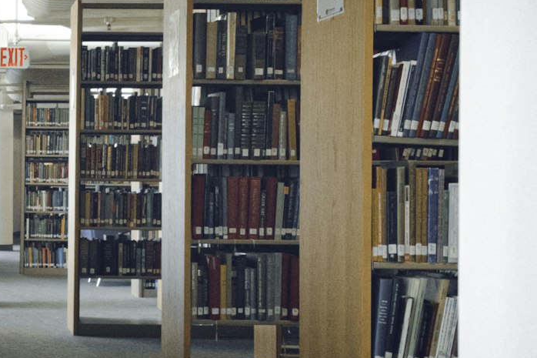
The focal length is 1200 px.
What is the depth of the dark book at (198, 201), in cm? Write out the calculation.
Edges: (199, 174), (198, 236)
Real size: about 31.2 cm
Size in pixels = sqrt((199 - 198)^2 + (236 - 174)^2) = 62 px
Depth = focal length * real size / size in pixels = 1200 * 31.2 / 62 = 603.9 cm
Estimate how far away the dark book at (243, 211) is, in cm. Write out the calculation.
Edges: (244, 176), (242, 238)
Real size: about 31.4 cm
Size in pixels = sqrt((244 - 242)^2 + (238 - 176)^2) = 62 px
Depth = focal length * real size / size in pixels = 1200 * 31.4 / 62 = 607.7 cm
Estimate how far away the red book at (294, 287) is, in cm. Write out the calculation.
Edges: (294, 255), (294, 319)
Real size: about 32.1 cm
Size in pixels = 319 - 255 = 64 px
Depth = focal length * real size / size in pixels = 1200 * 32.1 / 64 = 601.9 cm
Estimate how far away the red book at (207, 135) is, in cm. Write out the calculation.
Edges: (208, 107), (206, 157)
Real size: about 25.6 cm
Size in pixels = sqrt((208 - 206)^2 + (157 - 107)^2) = 50 px
Depth = focal length * real size / size in pixels = 1200 * 25.6 / 50 = 614.4 cm
